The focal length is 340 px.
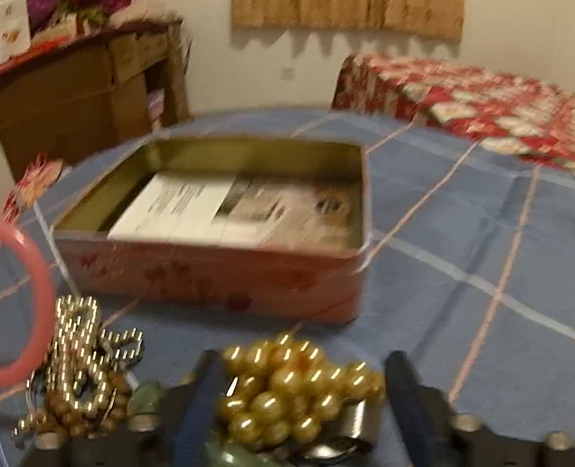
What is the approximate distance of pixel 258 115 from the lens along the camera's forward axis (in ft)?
1.451

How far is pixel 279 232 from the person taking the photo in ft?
0.800

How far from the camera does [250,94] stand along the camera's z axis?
7.132 ft

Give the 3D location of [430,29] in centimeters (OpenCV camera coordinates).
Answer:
(93.5, -141.0, 182.9)

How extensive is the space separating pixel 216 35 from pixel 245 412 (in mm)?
2282

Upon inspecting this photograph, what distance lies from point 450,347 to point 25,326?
0.880 ft

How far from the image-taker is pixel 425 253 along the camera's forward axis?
22.3cm

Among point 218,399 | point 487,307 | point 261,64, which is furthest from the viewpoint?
point 261,64

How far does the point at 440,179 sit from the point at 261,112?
25.9 centimetres

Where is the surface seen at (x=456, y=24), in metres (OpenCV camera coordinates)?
(1.131, -1.489, 1.793)

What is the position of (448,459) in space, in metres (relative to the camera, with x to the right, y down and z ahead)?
(0.037, 0.051, 0.058)

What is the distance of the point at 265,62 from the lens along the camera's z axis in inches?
80.21

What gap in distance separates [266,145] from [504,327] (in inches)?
9.06

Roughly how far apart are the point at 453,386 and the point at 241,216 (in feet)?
0.630

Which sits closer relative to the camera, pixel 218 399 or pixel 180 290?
pixel 218 399

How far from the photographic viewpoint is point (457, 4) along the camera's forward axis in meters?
1.689

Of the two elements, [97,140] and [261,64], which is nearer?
[97,140]

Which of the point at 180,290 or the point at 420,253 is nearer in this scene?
the point at 180,290

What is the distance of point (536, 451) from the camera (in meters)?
0.053

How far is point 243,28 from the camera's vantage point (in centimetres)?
187.4

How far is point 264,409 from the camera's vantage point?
100 millimetres

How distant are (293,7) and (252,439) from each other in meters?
2.236

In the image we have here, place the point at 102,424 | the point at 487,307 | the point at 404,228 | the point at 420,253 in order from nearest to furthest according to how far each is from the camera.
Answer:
the point at 102,424, the point at 487,307, the point at 420,253, the point at 404,228
